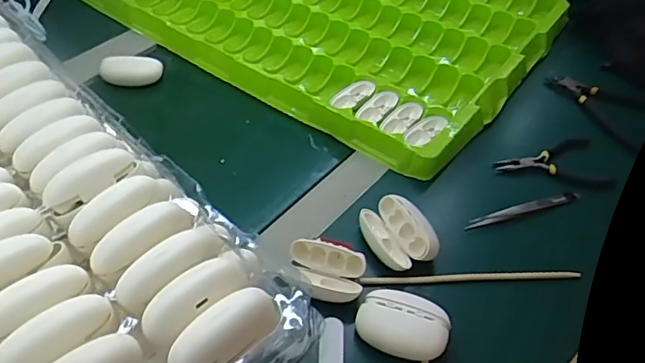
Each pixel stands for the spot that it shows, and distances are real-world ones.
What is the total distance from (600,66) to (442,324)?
45.0 cm

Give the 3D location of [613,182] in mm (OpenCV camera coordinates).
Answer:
(291, 1, 544)

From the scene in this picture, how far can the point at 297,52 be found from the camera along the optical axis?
2.169ft

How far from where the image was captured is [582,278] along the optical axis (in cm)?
46.8

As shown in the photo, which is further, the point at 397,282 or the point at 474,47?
the point at 474,47

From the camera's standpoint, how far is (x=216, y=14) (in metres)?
0.704

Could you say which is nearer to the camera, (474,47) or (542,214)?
(542,214)

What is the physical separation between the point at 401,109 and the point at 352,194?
12.2 centimetres

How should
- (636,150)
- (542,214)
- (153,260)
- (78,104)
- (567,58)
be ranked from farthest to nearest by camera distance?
(567,58), (636,150), (542,214), (78,104), (153,260)

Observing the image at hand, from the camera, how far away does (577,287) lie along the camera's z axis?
0.466 metres

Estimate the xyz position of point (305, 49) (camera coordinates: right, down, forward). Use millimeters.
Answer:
(-20, -159, 656)

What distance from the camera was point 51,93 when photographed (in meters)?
0.456

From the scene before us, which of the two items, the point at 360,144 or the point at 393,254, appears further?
the point at 360,144

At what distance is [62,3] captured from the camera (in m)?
0.770

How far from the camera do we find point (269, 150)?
0.583 m

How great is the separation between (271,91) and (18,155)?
280mm

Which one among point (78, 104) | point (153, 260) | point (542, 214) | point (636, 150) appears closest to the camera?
point (153, 260)

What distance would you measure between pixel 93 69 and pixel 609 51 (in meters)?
0.627

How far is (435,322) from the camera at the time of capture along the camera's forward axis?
40.8 centimetres

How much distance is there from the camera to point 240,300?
0.313 metres

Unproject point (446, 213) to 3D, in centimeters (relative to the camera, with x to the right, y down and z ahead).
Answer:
(11.7, 3.0, 50.9)

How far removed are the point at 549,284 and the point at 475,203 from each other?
0.329 feet

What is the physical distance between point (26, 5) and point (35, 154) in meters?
0.405
